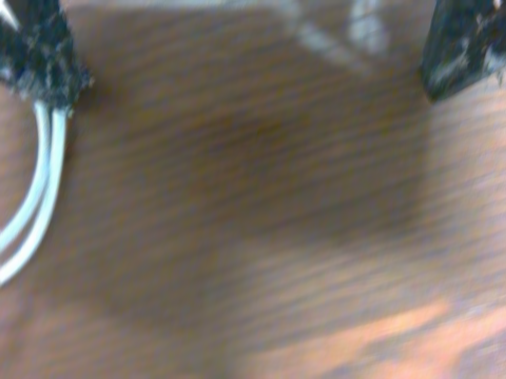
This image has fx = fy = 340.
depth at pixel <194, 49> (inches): 3.9
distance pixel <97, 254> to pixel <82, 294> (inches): 0.5
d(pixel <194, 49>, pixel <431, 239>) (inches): 3.5
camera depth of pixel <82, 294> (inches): 4.0
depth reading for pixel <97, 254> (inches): 4.0
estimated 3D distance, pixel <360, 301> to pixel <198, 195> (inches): 2.3
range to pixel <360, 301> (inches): 4.0
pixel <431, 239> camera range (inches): 3.9
